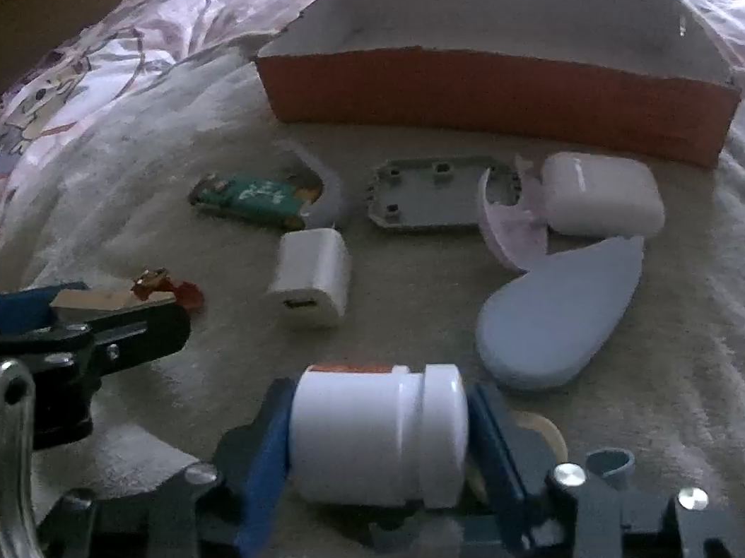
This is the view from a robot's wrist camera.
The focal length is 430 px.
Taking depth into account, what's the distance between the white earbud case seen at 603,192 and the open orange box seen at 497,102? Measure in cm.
approx 7 centimeters
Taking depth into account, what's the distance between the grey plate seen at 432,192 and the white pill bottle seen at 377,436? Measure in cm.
approx 13 centimeters
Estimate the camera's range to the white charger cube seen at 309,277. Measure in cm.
It's roughly 15 centimeters from the lens.
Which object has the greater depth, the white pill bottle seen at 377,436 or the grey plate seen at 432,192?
the grey plate
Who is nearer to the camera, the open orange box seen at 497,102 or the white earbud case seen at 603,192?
The white earbud case is closer.
